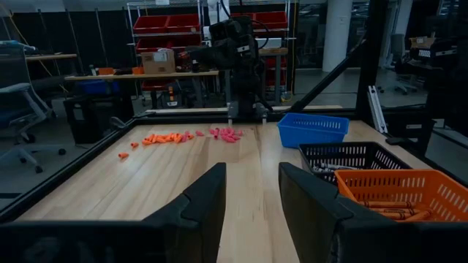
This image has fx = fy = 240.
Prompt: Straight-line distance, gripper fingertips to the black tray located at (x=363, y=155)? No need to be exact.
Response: Looks like 421 mm.

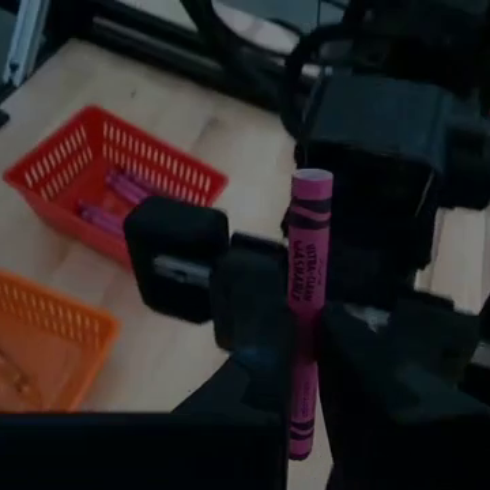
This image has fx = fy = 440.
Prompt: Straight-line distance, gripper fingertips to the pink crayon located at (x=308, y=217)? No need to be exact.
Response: Looks like 31 mm.

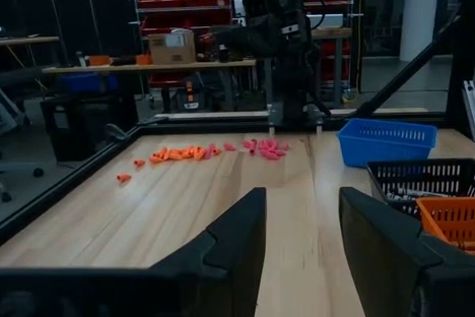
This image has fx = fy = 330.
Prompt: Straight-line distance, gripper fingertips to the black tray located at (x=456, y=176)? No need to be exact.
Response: Looks like 420 mm.

